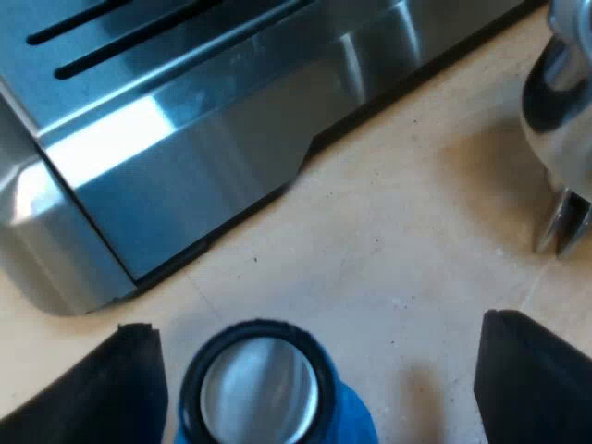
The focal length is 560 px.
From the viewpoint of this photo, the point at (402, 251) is 17.8 cm away.
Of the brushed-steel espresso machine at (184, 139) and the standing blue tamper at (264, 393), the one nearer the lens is the standing blue tamper.
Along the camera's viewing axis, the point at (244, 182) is 15.8 cm out.
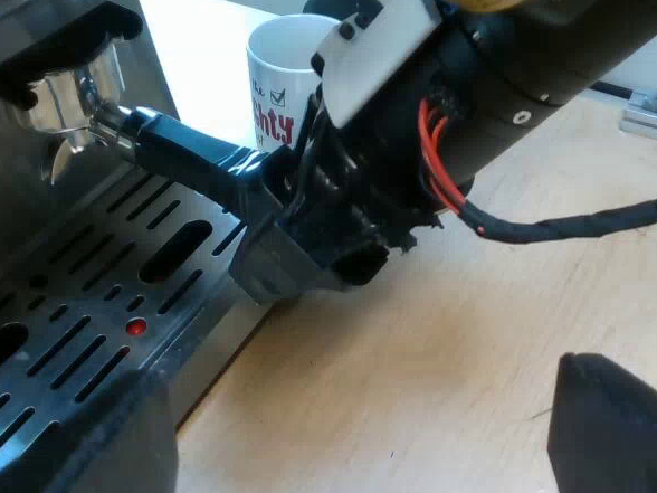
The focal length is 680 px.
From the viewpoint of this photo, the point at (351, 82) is 22.8 cm away.
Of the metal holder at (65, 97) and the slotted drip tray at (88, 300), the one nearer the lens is the metal holder.
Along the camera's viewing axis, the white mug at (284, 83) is 47.3 cm out.
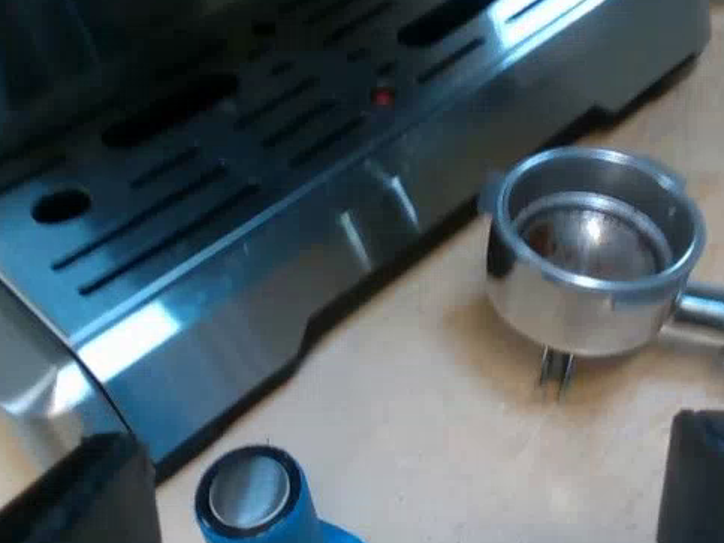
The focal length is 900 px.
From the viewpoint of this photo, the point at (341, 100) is 32.5 cm away.
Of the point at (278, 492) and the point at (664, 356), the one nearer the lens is the point at (278, 492).
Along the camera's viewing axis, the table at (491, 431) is 28.7 cm out.
